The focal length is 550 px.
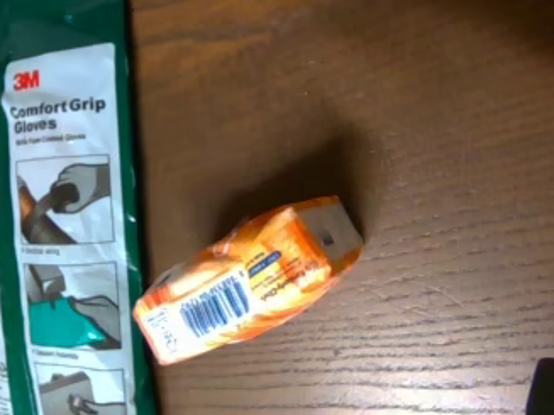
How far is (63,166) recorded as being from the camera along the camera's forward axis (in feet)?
0.773

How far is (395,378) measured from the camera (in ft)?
0.704

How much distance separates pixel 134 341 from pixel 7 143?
0.109m

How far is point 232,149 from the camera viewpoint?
22.7 cm

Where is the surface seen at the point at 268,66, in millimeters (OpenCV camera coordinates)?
(-4, -55, 218)

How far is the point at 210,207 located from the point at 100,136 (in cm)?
5.6

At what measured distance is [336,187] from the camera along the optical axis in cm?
21.4

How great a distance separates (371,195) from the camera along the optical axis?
0.210m

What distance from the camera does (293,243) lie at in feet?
0.548

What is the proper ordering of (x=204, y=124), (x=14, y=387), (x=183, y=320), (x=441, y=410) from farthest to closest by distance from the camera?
1. (x=14, y=387)
2. (x=204, y=124)
3. (x=441, y=410)
4. (x=183, y=320)

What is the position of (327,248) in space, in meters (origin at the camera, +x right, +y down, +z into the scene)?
(0.015, 0.013, 0.171)

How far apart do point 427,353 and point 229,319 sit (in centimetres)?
8.1

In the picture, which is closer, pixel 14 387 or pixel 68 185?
pixel 68 185

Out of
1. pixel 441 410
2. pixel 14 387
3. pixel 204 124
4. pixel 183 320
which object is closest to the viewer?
pixel 183 320

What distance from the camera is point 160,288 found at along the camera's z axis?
0.187 meters

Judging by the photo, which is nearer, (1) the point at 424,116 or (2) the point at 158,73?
(1) the point at 424,116

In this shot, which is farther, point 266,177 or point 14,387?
point 14,387

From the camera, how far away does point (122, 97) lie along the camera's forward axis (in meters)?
0.232

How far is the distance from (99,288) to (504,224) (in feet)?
0.544

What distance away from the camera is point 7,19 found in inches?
9.83

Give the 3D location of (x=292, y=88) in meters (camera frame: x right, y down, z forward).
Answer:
(0.005, -0.046, 0.216)

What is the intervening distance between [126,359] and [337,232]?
0.117 m

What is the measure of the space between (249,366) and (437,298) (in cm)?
8.5
